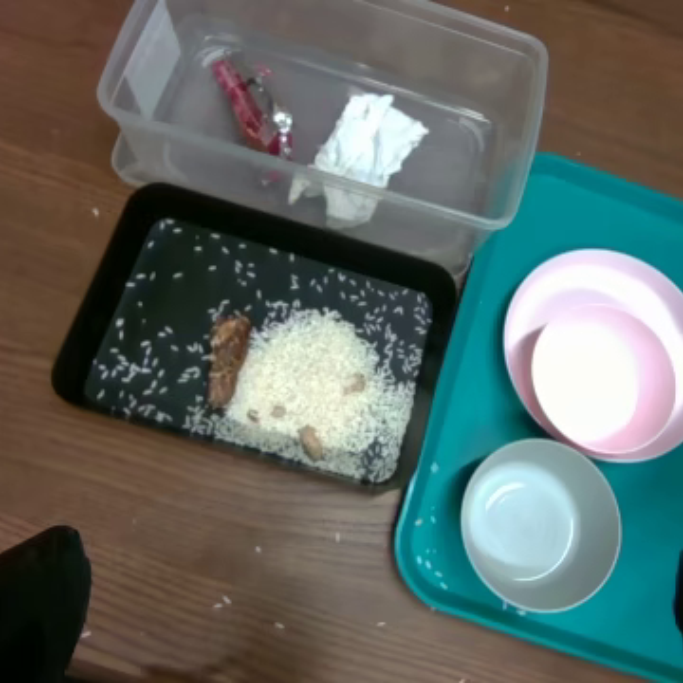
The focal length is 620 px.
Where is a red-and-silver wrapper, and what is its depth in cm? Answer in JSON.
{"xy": [262, 116], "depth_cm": 54.7}
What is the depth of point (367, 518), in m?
0.471
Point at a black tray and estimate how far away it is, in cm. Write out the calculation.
Location: (317, 268)
Opposite edges: (90, 287), (433, 384)
Span in the image = √((433 − 90)² + (384 − 287)²) = 356 px
Real span ≈ 27.1 cm
Distance = focal length × real span / span in the image = 620 × 27.1 / 356 = 47.2 cm
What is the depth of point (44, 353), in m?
0.470
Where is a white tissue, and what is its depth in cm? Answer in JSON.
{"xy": [372, 141], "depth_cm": 54.6}
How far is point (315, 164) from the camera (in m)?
0.543
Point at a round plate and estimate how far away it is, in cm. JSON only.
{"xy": [592, 276], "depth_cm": 54.8}
